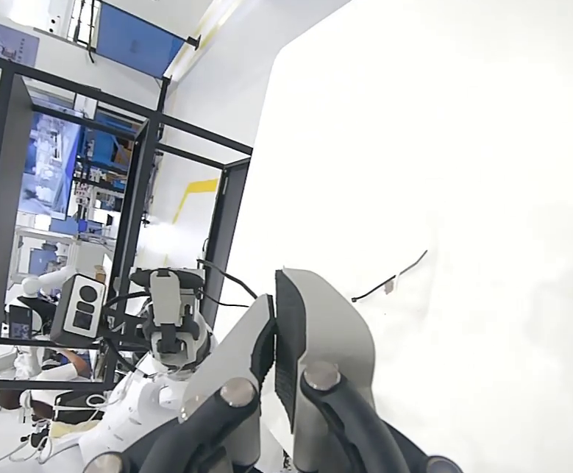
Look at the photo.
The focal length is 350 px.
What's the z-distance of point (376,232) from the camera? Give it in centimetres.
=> Point (376,232) sits about 38.5 cm away.
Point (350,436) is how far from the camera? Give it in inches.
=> 2.7 in, roughly.
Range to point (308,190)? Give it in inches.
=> Estimated at 20.4 in.
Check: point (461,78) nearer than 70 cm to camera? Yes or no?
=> yes
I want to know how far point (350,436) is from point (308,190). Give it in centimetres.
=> Roughly 46.1 cm in a straight line.
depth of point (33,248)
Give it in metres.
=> Close to 3.908 m.
